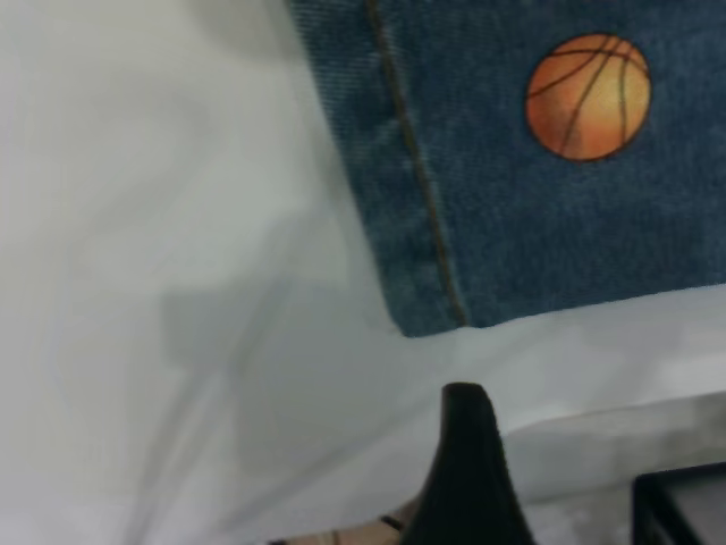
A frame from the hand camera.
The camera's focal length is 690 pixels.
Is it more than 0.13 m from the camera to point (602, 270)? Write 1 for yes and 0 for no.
1
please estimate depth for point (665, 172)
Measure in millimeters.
177 mm from the camera.
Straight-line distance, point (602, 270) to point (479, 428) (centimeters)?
Around 9.4 cm, point to point.
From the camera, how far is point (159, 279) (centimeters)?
That's 17.8 cm.
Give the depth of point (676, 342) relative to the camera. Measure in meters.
0.199 m, roughly.
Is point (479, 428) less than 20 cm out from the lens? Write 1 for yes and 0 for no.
1
